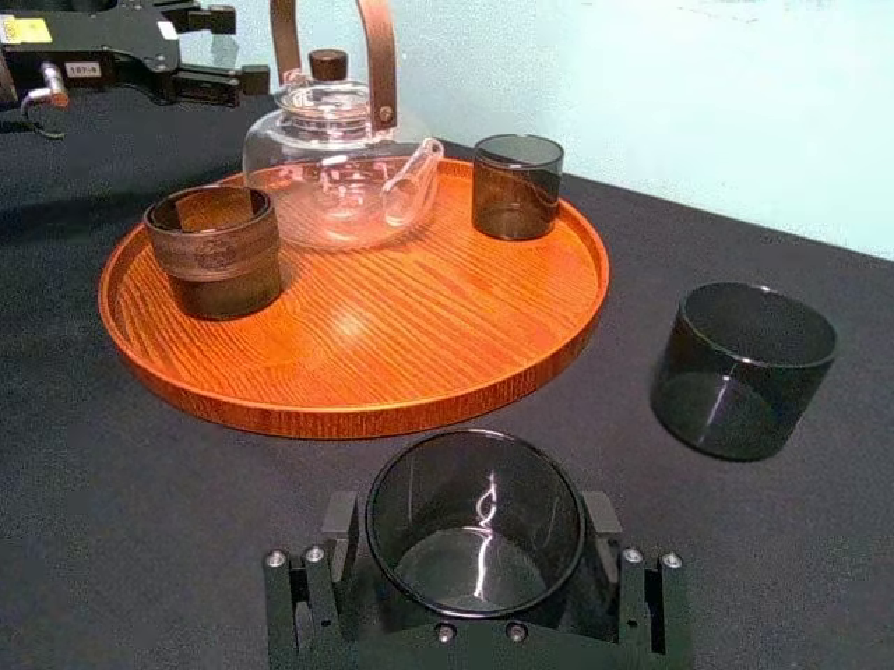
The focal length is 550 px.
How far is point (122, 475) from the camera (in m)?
0.243
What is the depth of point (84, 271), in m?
0.377
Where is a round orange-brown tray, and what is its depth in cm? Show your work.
Pixel: (426, 331)
Edges: (126, 360), (607, 258)
Size in pixels = sqrt((607 - 126)^2 + (360 - 258)^2) = 492 px
Actual size: about 29.3 cm
Depth = focal length * actual size / size in pixels = 550 * 29.3 / 492 = 32.8 cm
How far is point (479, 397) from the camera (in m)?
0.267
